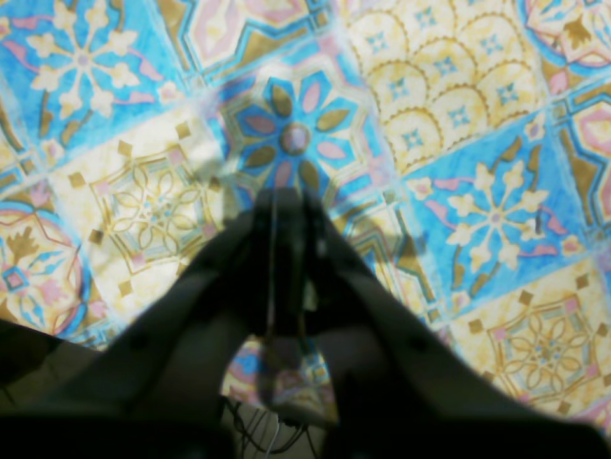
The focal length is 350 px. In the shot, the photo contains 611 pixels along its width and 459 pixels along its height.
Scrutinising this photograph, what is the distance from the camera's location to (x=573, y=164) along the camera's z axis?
0.206m

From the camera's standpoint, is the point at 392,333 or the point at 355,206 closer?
the point at 392,333

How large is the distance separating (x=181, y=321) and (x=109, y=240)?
15.3 centimetres

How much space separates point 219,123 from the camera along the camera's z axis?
0.624ft

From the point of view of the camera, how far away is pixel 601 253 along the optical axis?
212mm

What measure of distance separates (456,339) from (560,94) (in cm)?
15.1

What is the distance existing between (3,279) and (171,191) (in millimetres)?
111

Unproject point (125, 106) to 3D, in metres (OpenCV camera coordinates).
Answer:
(-0.100, -0.068, 0.186)

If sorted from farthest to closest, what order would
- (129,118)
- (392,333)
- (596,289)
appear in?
(596,289) → (129,118) → (392,333)

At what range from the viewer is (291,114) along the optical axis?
0.631 ft

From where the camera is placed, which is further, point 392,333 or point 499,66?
point 499,66

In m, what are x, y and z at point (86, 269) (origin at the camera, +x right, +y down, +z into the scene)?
(-0.127, 0.023, 0.192)

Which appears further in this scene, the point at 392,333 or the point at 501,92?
the point at 501,92

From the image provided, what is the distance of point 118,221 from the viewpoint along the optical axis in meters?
0.191

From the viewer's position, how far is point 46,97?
182mm

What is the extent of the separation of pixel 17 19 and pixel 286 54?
0.147 metres

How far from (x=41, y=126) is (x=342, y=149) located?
16.8 centimetres

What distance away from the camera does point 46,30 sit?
0.587 ft

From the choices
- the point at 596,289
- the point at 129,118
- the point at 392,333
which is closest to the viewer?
the point at 392,333

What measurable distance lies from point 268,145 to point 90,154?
10.0cm

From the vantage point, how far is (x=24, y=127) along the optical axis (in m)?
0.183

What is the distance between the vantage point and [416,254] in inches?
8.08

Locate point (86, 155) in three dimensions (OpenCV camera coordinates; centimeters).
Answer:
(-12.3, -4.1, 18.7)
